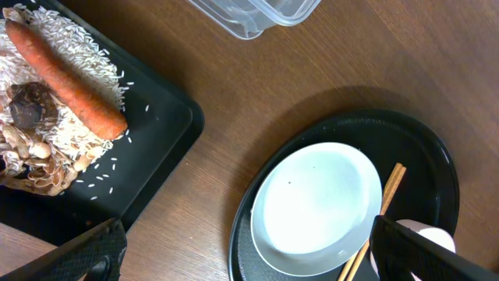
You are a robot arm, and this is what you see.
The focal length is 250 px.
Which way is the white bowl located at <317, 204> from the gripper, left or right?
Pretty sure it's right.
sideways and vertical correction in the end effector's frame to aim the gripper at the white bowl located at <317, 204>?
Shift 9.2 cm right and 15.6 cm down.
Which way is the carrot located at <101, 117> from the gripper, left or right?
Pretty sure it's left.
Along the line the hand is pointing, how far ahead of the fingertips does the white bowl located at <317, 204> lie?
About 20.1 cm, forward only.
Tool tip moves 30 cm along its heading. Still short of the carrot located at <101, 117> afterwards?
no
